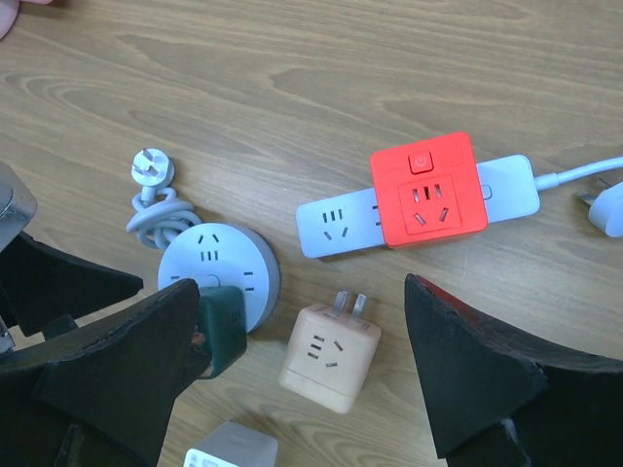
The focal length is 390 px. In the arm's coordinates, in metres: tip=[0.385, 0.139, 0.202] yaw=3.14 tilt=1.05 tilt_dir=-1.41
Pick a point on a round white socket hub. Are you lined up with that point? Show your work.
Round white socket hub: at (217, 255)
Spot straight below the gripper: (366, 291)
Error right in the image ~ -0.118 m
Error up in the image ~ 0.032 m
Image right, in the arm's axes = (cos(yaw), sin(yaw)) = (cos(3.14), sin(3.14)) = (-1.000, 0.002)
Image up, in the arm's axes = (-sin(yaw), cos(yaw)) = (-0.002, -1.000)
Move = error right * image right + error up * image up = -0.118 * (-1.000, 0.002) + 0.032 * (-0.002, -1.000) = (0.118, -0.032) m
New position = tip + move = (0.385, 0.139) + (0.118, -0.032) = (0.503, 0.107) m
Distance to move = sqrt(0.118**2 + (-0.032)**2) = 0.122 m
Lined up (within 0.02 m)? 0.122 >= 0.02, so no
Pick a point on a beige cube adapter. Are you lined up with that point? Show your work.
Beige cube adapter: at (332, 347)
Spot straight below the gripper: (366, 291)
Error right in the image ~ -0.016 m
Error up in the image ~ -0.038 m
Image right, in the arm's axes = (cos(yaw), sin(yaw)) = (cos(3.14), sin(3.14)) = (-1.000, 0.002)
Image up, in the arm's axes = (-sin(yaw), cos(yaw)) = (-0.002, -1.000)
Move = error right * image right + error up * image up = -0.016 * (-1.000, 0.002) + (-0.038) * (-0.002, -1.000) = (0.016, 0.038) m
New position = tip + move = (0.385, 0.139) + (0.016, 0.038) = (0.401, 0.177) m
Distance to move = sqrt(0.016**2 + 0.038**2) = 0.041 m
Lined up (within 0.02 m)? 0.041 >= 0.02, so no
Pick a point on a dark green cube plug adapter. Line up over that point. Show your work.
Dark green cube plug adapter: at (221, 325)
Spot straight below the gripper: (366, 291)
Error right in the image ~ -0.089 m
Error up in the image ~ -0.022 m
Image right, in the arm's axes = (cos(yaw), sin(yaw)) = (cos(3.14), sin(3.14)) = (-1.000, 0.002)
Image up, in the arm's axes = (-sin(yaw), cos(yaw)) = (-0.002, -1.000)
Move = error right * image right + error up * image up = -0.089 * (-1.000, 0.002) + (-0.022) * (-0.002, -1.000) = (0.089, 0.022) m
New position = tip + move = (0.385, 0.139) + (0.089, 0.022) = (0.474, 0.161) m
Distance to move = sqrt(0.089**2 + 0.022**2) = 0.092 m
Lined up before the move (within 0.02 m)? 0.092 >= 0.02, so no
